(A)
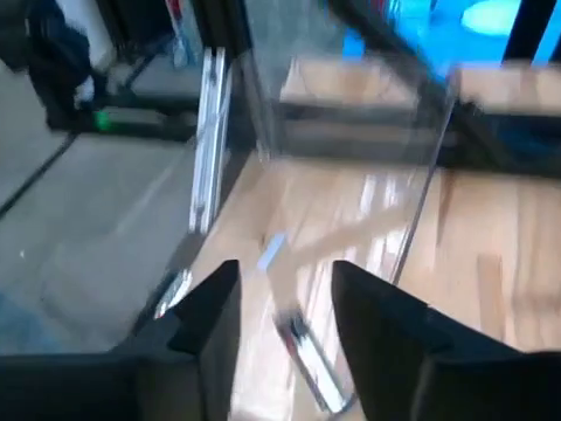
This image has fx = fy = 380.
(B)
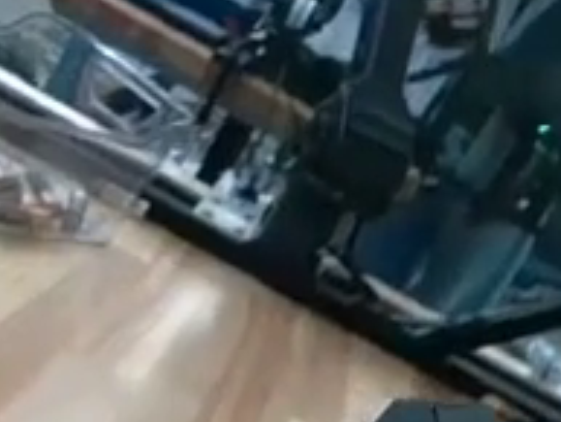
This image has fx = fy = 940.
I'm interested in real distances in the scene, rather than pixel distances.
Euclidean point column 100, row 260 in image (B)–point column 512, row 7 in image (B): 318mm
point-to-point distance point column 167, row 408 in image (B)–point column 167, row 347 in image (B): 72mm
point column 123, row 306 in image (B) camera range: 598mm
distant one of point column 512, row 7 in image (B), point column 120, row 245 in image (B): point column 120, row 245 in image (B)
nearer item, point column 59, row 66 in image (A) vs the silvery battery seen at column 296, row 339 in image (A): the silvery battery seen at column 296, row 339 in image (A)
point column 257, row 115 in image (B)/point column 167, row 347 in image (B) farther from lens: point column 257, row 115 in image (B)
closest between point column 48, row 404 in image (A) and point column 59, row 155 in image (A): point column 48, row 404 in image (A)
